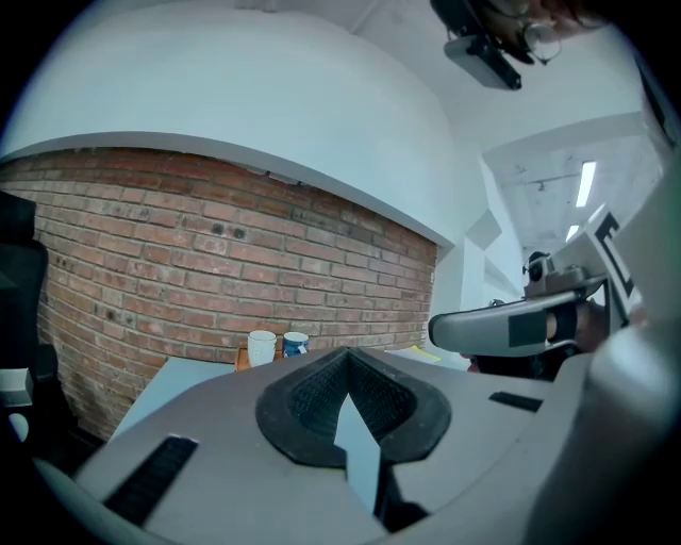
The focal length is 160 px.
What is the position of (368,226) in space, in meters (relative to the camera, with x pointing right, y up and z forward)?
(0.115, 0.201, 0.696)

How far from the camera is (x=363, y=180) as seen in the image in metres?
0.517

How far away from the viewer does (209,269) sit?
415 millimetres

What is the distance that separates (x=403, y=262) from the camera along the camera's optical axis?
0.803 m

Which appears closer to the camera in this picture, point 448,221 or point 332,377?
point 332,377

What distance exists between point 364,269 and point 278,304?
0.374 m

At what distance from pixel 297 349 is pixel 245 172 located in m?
0.595

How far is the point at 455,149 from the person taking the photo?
85.6cm

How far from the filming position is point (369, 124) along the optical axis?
1.757 ft

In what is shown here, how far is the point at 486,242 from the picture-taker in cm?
89.5

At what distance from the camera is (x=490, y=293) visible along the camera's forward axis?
1.574 m

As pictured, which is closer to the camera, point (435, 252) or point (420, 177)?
point (420, 177)

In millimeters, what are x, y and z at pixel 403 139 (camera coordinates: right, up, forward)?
(300, 648, 635)

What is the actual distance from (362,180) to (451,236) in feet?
2.080

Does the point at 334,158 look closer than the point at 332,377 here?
No

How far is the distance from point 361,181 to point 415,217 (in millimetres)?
296

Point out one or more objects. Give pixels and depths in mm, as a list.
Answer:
- white cup (261, 348): 355 mm
- blue patterned cup (295, 343): 404 mm
- small wooden tray (243, 364): 358 mm

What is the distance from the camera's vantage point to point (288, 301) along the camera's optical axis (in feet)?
1.763
